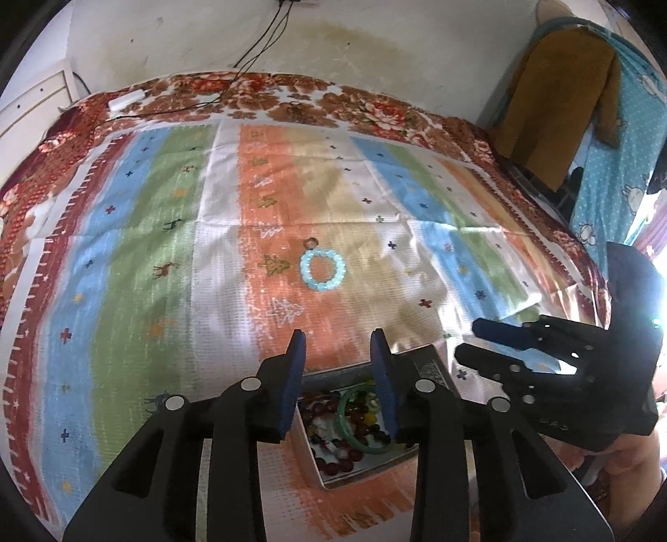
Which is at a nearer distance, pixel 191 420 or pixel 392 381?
pixel 191 420

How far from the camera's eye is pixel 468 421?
6.2 cm

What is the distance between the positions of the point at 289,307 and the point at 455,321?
230 mm

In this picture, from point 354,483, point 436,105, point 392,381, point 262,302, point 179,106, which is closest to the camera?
point 392,381

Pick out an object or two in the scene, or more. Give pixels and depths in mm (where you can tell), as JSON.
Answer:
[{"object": "red bead bracelet", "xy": [329, 411]}, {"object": "pale blue bead bracelet", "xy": [322, 270]}, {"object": "small ring", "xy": [311, 242]}, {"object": "bed", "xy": [125, 292], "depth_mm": 223}]

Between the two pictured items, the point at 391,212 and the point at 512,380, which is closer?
the point at 512,380

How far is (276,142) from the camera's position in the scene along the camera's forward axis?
20.85 inches

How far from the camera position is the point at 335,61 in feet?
2.489

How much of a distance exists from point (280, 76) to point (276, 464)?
43.19 inches

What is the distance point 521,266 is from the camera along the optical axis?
514mm

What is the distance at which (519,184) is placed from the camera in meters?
0.935

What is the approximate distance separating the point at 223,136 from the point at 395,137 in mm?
597

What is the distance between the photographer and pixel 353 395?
8.90 inches

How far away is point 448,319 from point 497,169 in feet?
3.402

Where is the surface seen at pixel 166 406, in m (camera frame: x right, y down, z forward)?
(-0.055, 0.042, 0.060)

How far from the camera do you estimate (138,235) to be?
27.3cm

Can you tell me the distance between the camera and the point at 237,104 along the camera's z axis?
2.060 ft

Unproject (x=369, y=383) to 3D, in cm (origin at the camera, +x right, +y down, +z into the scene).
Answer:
(3.1, 10.8, 23.9)
